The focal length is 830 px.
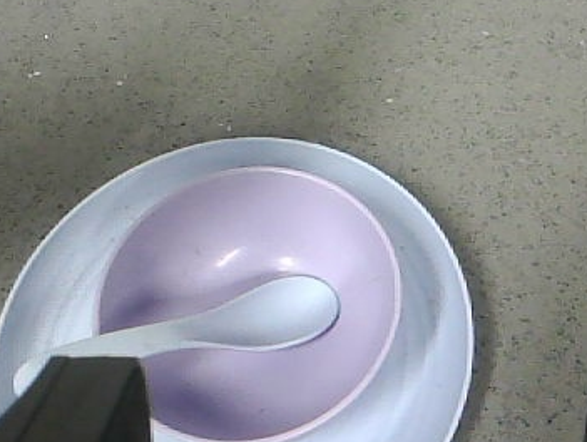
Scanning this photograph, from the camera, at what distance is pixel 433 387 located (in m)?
0.38

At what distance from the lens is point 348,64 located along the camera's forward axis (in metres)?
0.51

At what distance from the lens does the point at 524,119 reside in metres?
0.48

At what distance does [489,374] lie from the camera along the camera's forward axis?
396 millimetres

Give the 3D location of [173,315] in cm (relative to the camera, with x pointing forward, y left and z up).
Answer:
(41.4, 5.7, -4.6)

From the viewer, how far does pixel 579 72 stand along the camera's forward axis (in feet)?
1.61

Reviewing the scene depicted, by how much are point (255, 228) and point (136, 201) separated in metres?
0.07

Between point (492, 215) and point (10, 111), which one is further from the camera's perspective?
point (10, 111)

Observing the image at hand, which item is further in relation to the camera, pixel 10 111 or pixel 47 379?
pixel 10 111

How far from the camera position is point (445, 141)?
47.4 centimetres

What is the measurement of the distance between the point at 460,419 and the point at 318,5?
0.29 meters

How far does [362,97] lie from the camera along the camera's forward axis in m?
0.50

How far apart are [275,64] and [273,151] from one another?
92mm

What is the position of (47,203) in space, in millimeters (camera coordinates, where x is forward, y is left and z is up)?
(481, 136, 10)

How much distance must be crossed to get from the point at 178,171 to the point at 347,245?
0.11 meters

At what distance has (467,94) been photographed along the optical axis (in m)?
0.49

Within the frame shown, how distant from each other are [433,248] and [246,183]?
0.10 meters

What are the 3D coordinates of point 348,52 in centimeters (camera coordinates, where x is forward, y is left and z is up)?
(51.9, -3.5, 10.6)

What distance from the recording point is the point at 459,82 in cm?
49.7

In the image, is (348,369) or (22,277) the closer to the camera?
(348,369)

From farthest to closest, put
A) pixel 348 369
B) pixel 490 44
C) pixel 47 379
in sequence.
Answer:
1. pixel 490 44
2. pixel 348 369
3. pixel 47 379

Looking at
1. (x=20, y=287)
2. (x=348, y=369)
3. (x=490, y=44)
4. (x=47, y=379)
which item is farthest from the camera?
(x=490, y=44)

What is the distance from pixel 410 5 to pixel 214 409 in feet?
0.96
